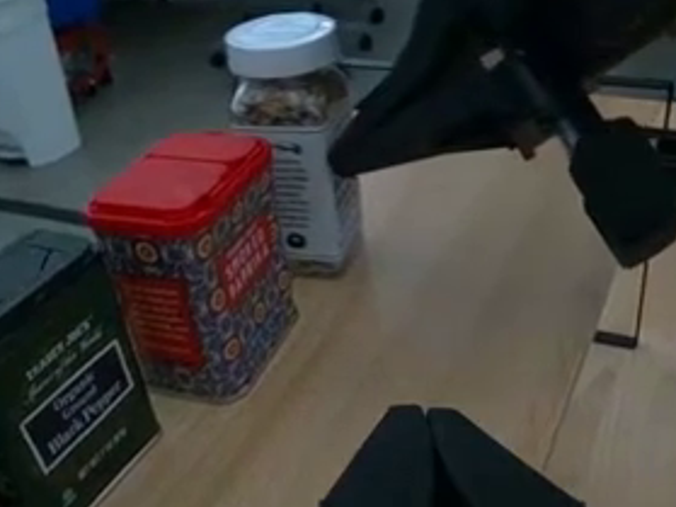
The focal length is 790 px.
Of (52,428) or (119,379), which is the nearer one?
(52,428)

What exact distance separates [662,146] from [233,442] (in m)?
0.571

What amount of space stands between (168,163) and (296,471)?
11.6 cm

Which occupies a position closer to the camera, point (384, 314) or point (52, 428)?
point (52, 428)

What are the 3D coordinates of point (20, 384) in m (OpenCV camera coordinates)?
(-0.089, 0.037, 0.220)

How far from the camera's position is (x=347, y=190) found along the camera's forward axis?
0.354m

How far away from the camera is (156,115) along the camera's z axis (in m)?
3.050

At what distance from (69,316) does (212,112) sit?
2862 mm

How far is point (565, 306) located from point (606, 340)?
0.217 m

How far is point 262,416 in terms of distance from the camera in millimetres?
286

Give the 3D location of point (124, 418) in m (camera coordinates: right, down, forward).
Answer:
(-0.071, 0.055, 0.261)

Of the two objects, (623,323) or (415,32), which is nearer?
(415,32)

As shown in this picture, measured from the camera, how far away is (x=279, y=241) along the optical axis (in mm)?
313

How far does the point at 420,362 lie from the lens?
301 millimetres

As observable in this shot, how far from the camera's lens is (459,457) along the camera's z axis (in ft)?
0.282

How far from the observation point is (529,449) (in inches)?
10.17

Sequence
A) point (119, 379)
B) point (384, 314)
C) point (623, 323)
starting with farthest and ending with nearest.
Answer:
point (623, 323) > point (384, 314) > point (119, 379)

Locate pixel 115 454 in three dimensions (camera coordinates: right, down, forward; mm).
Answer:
(-74, 67, 260)

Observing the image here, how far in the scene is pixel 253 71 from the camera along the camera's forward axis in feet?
1.015

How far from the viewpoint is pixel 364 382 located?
0.968ft

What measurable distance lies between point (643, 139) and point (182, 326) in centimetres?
16.7

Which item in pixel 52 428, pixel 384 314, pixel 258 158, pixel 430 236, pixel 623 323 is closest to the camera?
pixel 52 428
